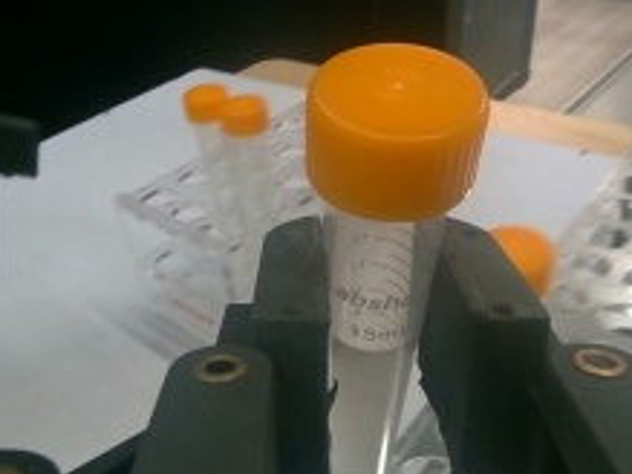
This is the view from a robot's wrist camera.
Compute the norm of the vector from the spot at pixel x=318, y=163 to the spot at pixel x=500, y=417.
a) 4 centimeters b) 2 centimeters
a)
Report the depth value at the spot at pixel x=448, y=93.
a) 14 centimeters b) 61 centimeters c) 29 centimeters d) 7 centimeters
d)
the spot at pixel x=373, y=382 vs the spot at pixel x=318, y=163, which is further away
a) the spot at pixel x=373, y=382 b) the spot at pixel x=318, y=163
a)
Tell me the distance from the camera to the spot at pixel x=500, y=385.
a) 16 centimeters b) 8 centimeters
b)
